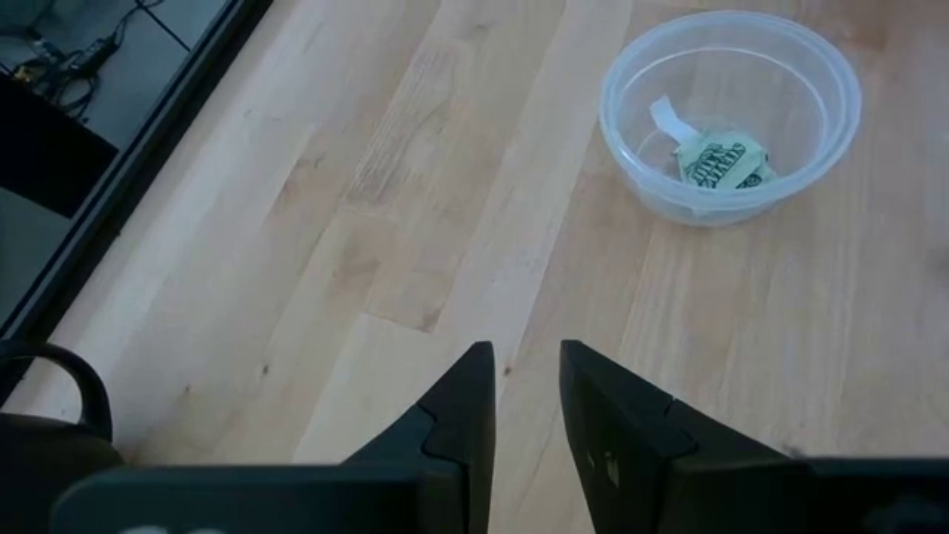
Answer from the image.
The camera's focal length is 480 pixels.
**Please report the distance between the fingertips and the bin at (730, 111). Tell me briefly.**
Distance from the fingertips to the bin at (730, 111): 0.219m.

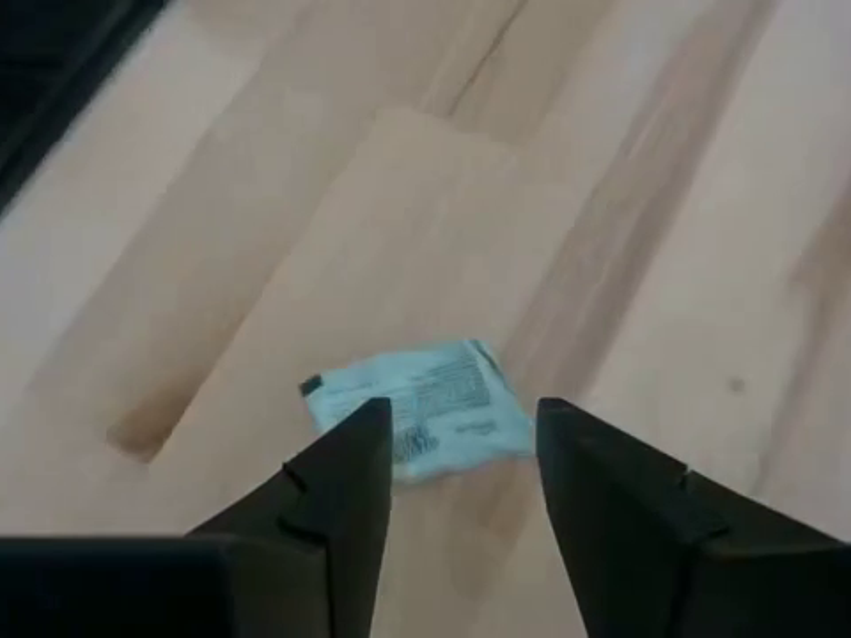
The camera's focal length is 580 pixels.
**Please report the distance between the fingertips and the packet. Tell me briefly.**
Distance from the fingertips to the packet: 0.044m.

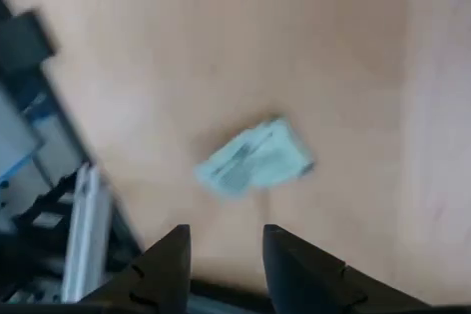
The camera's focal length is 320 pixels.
**Please report the distance between the fingertips and the pale green packet. Tell me briefly.**
Distance from the fingertips to the pale green packet: 0.072m.

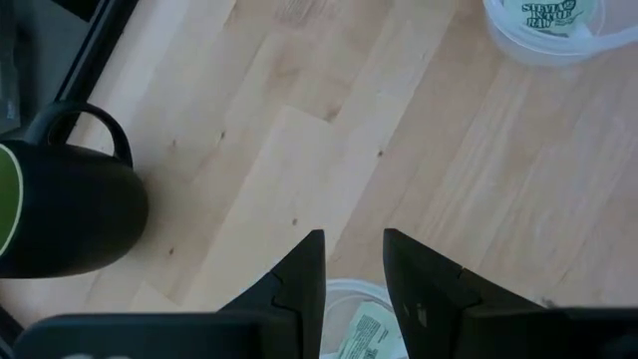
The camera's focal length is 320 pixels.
**Please report the distance between the fingertips and the packet at (361, 337). Tell me briefly.**
Distance from the fingertips to the packet at (361, 337): 0.146m.

